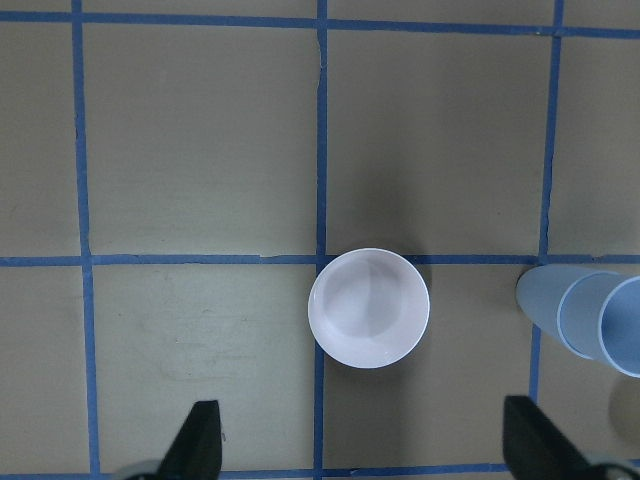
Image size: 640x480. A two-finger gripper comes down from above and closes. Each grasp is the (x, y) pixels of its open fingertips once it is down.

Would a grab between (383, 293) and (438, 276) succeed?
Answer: Yes

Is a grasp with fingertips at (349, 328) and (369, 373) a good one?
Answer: Yes

